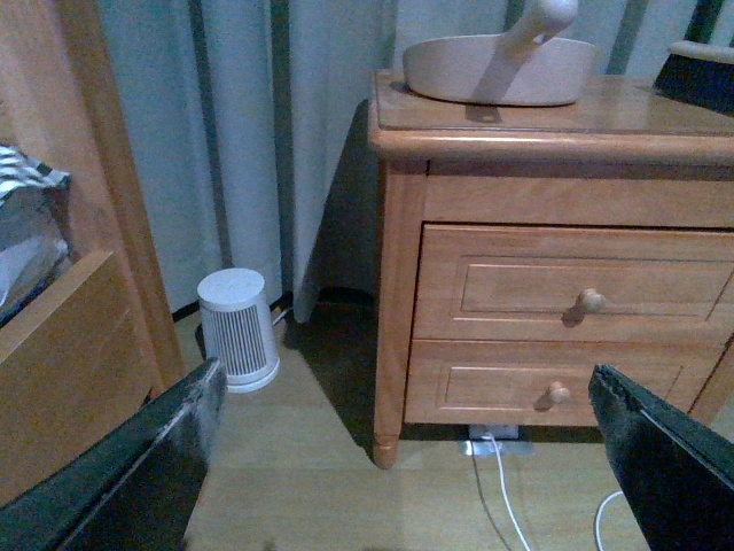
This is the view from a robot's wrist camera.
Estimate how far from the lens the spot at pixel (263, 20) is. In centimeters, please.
67.0 centimeters.
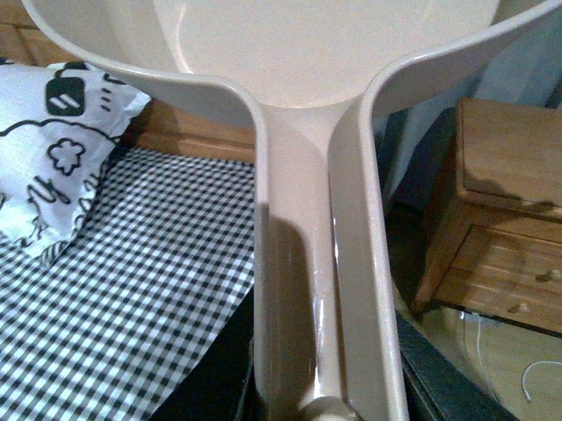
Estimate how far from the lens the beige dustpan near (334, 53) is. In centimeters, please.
16.8 centimeters.
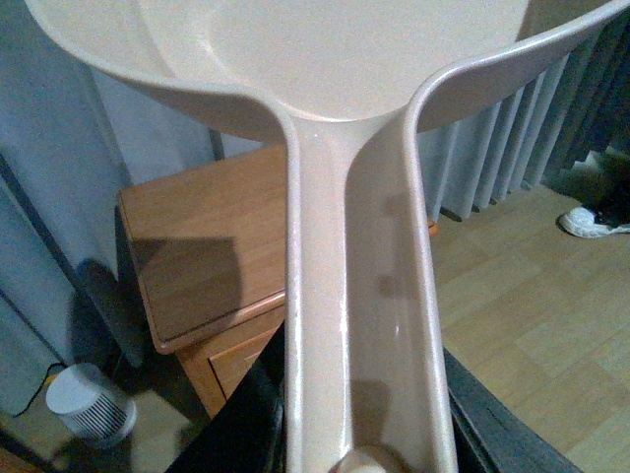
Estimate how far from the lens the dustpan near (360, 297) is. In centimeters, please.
9.0 centimeters.
